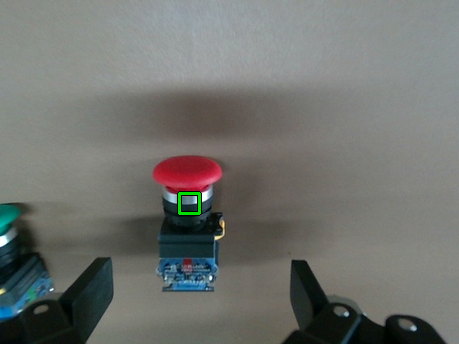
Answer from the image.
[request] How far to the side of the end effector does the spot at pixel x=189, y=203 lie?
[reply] 0.9 cm to the left
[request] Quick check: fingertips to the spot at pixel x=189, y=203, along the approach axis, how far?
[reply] 1.2 cm
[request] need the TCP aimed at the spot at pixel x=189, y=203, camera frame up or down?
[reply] up
